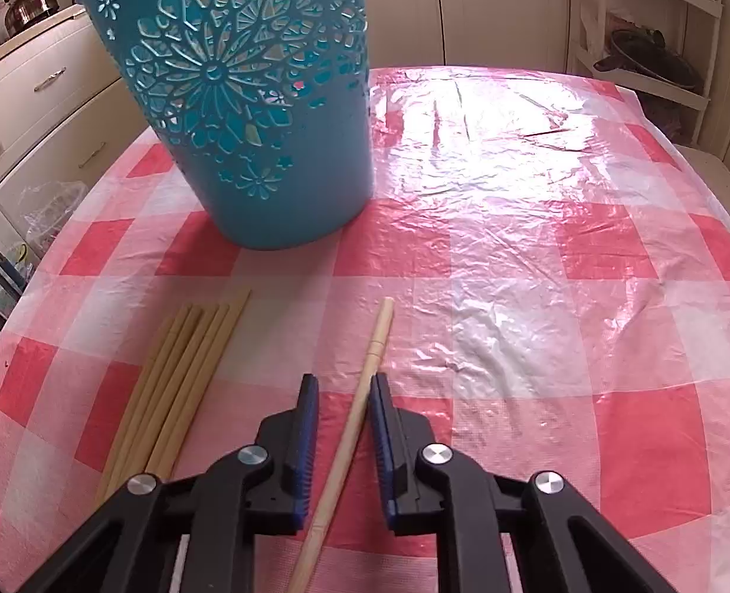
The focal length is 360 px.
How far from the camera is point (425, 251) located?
16.8 centimetres

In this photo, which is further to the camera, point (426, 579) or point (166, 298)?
point (166, 298)

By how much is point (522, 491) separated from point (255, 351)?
116 mm

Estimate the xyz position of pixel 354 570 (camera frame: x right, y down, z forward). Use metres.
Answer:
(-0.002, 0.087, 0.091)

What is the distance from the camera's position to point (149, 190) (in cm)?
24.5

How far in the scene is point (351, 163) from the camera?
0.538 ft

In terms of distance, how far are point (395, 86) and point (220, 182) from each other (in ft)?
0.743

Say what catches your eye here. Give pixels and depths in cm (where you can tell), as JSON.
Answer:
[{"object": "single chopstick", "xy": [367, 369], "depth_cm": 13.6}, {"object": "wire rack", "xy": [647, 21]}, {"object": "basket", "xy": [252, 98], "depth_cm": 11.3}]

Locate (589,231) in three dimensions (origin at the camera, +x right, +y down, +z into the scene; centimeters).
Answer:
(11.8, -3.4, 16.1)

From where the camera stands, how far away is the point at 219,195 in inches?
6.08

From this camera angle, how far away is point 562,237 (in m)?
0.162

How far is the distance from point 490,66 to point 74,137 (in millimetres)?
1334

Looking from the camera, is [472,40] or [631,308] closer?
[631,308]

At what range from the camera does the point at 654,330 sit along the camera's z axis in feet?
0.399

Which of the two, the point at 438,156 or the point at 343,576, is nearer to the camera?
the point at 343,576

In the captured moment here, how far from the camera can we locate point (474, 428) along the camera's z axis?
0.379 feet

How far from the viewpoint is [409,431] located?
92mm

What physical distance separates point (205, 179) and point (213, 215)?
0.102 feet
